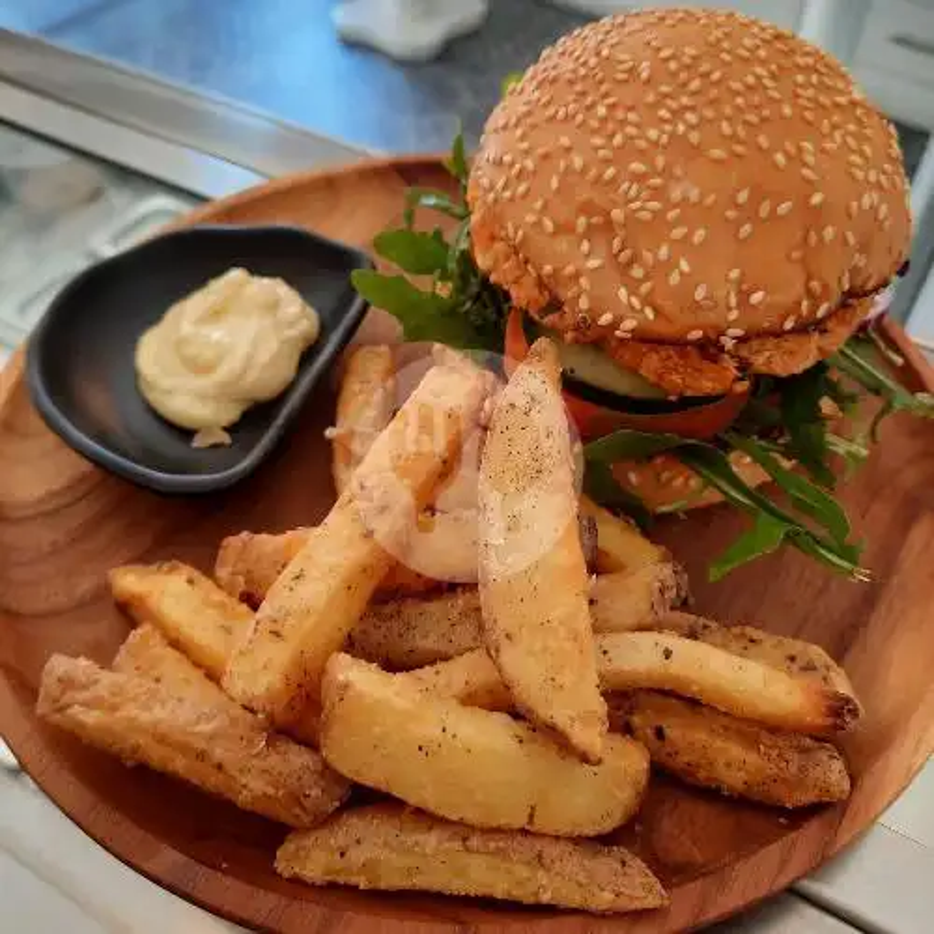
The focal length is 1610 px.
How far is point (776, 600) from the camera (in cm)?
38.2
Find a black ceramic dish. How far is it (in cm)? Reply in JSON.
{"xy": [139, 301], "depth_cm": 43.2}
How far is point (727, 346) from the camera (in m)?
0.35
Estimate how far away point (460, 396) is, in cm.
33.2
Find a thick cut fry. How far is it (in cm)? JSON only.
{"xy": [667, 675], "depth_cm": 31.7}
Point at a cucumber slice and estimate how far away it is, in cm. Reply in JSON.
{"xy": [598, 368], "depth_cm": 38.2}
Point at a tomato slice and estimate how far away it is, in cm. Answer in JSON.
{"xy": [622, 419], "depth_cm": 38.5}
